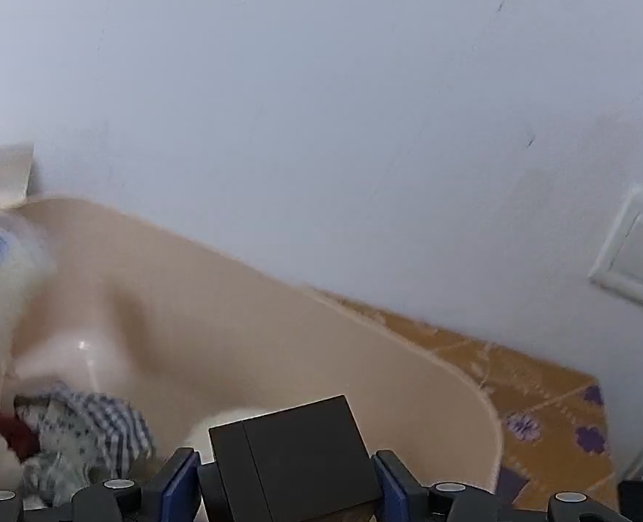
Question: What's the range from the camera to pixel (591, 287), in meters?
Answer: 0.365 m

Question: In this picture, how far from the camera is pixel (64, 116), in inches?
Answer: 18.9 in

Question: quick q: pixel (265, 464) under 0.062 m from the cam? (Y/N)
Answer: N

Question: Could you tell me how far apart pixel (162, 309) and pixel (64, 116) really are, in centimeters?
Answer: 27.2 cm

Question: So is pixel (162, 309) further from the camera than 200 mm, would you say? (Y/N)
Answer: Y

